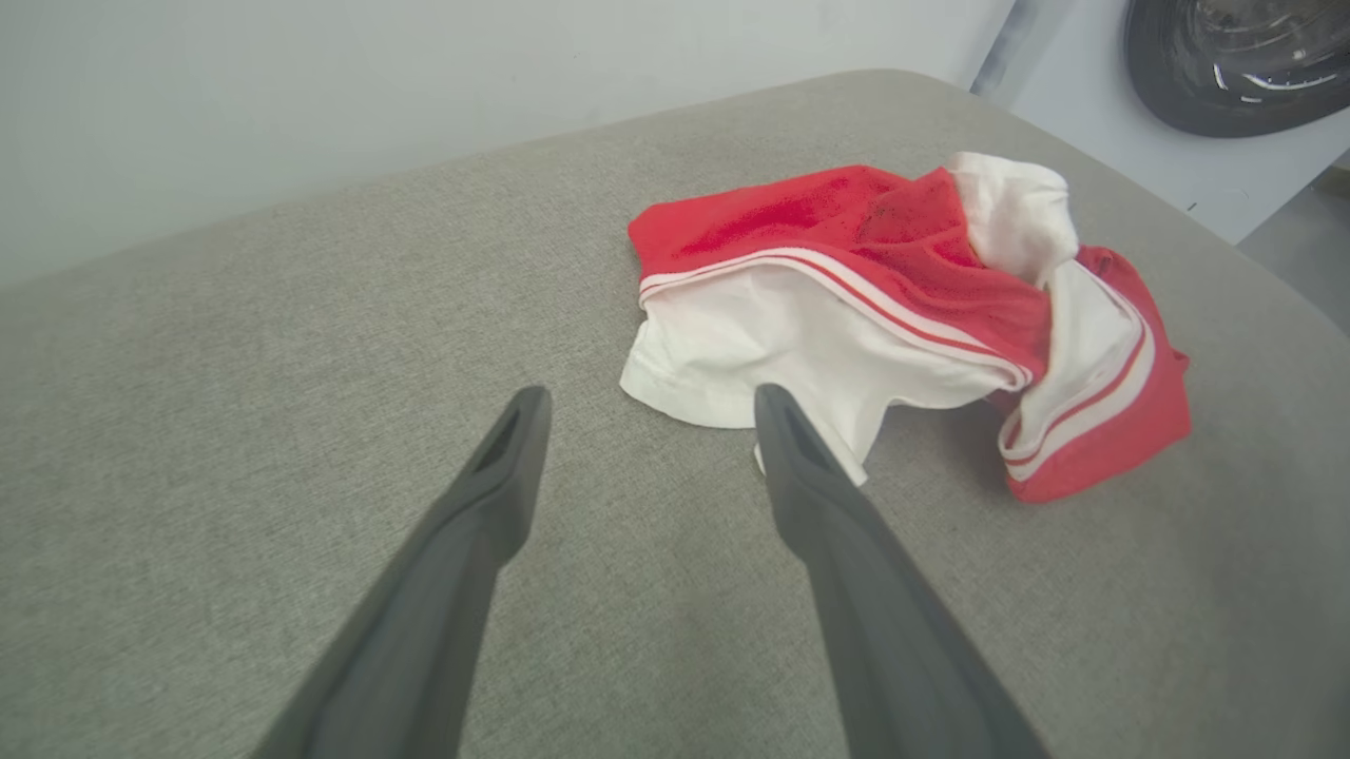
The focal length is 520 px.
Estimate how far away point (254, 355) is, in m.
0.221
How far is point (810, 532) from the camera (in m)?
0.078
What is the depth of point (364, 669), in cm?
5.3
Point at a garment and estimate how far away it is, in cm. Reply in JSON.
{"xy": [860, 286], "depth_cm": 18.5}
